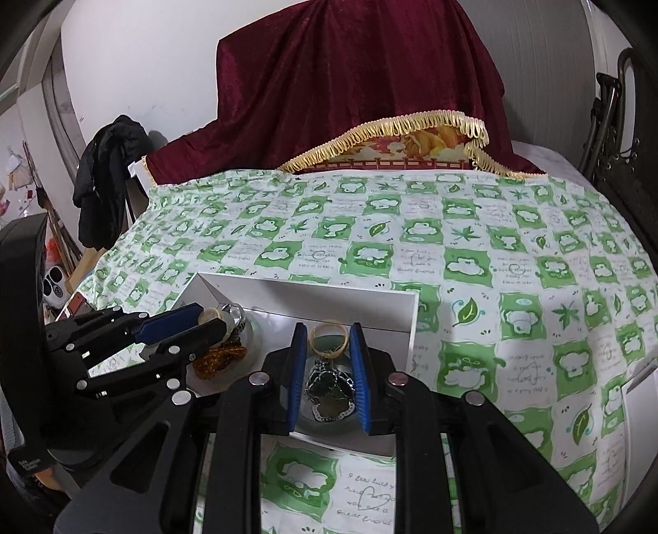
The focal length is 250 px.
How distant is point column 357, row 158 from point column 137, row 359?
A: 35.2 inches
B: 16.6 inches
B
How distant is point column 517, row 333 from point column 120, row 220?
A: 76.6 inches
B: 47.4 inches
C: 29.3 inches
B
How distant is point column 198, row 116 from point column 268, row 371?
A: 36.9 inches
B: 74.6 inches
A
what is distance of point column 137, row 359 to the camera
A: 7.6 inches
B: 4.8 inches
A
